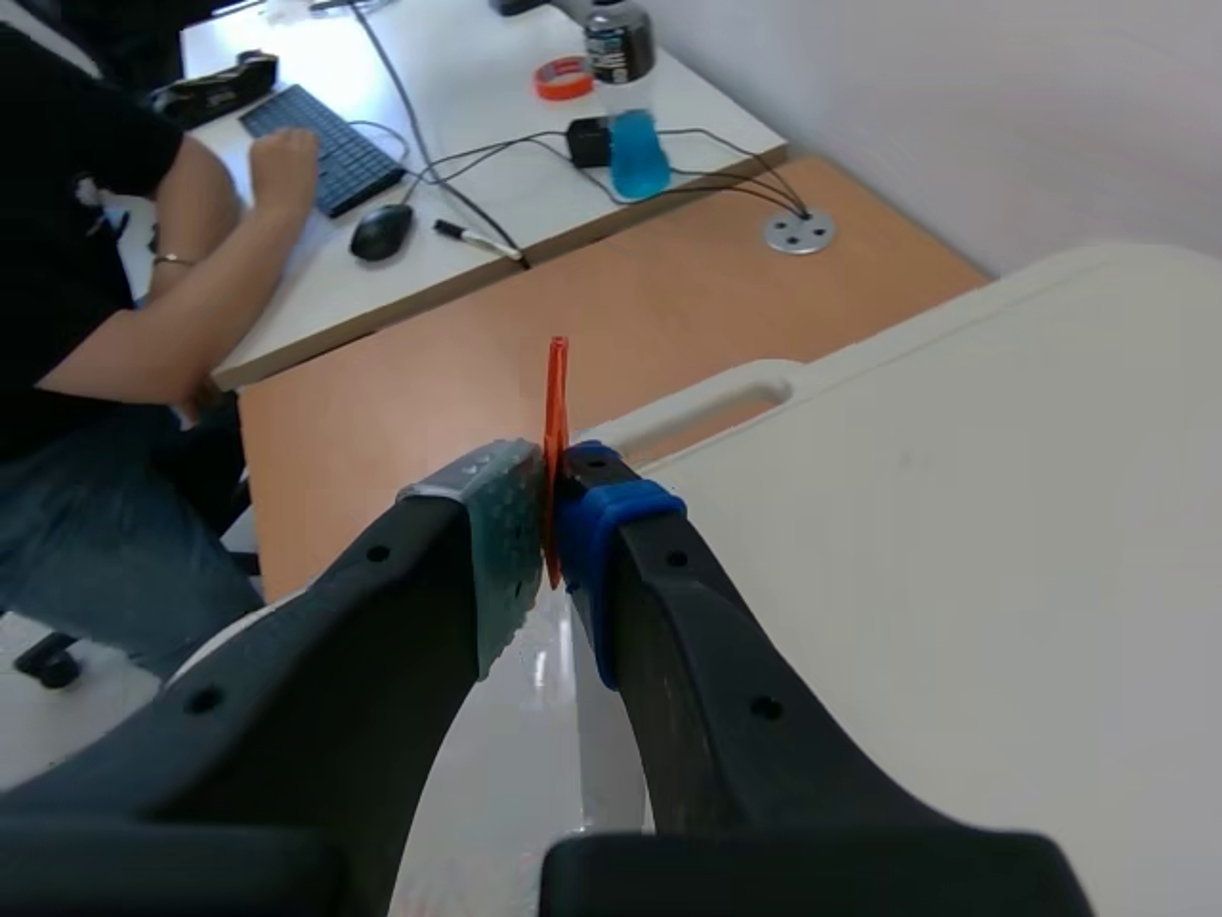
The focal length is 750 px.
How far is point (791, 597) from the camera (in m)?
0.288
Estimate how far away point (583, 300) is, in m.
0.771
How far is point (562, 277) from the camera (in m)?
0.801
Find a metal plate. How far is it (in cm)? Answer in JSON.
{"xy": [791, 234], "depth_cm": 77.7}
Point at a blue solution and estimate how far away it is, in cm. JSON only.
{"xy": [638, 161], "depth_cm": 83.6}
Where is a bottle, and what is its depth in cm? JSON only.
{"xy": [621, 48], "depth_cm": 72.5}
